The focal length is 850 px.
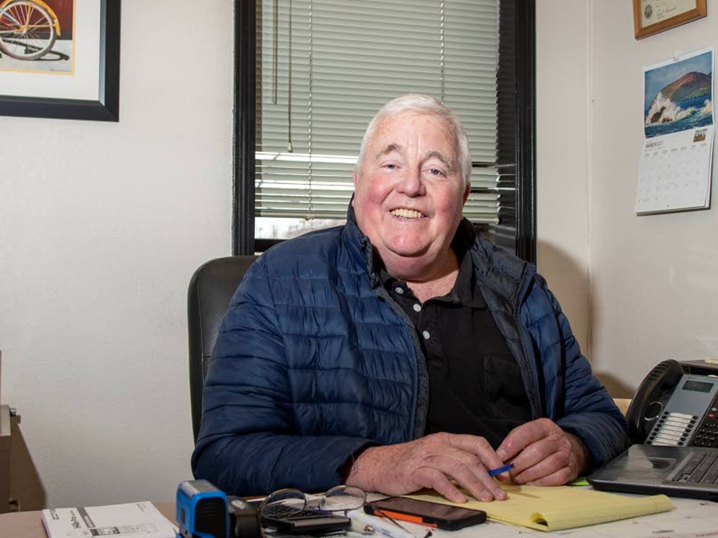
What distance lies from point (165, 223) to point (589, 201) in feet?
4.63

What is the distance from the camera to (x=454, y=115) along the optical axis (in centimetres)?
174

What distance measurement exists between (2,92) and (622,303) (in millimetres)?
1954

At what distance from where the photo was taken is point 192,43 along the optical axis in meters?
2.42

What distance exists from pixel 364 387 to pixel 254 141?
119 cm

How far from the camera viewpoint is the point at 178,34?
240 centimetres

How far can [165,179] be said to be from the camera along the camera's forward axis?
239cm

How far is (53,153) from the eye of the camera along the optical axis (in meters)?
2.27

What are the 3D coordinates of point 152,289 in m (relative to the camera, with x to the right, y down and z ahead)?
(-0.58, 0.06, 2.38)

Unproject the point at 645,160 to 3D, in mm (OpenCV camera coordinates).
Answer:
(863, -330, 2624)

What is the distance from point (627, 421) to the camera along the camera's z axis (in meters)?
1.65

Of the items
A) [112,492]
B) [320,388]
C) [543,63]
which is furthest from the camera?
[543,63]

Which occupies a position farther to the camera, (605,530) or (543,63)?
(543,63)

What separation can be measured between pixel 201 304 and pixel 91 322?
0.67 metres

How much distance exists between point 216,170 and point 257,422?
1237mm

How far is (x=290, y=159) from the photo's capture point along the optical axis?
102 inches

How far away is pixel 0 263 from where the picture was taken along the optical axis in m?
2.23

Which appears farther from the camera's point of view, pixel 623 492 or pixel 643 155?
pixel 643 155

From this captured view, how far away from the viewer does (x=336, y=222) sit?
2661mm

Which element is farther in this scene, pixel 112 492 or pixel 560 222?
pixel 560 222

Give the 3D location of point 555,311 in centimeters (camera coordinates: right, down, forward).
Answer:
(39, 8, 171)

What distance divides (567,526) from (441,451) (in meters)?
0.21

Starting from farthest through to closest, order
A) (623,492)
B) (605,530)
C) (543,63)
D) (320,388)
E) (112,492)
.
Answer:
(543,63) > (112,492) > (320,388) > (623,492) > (605,530)
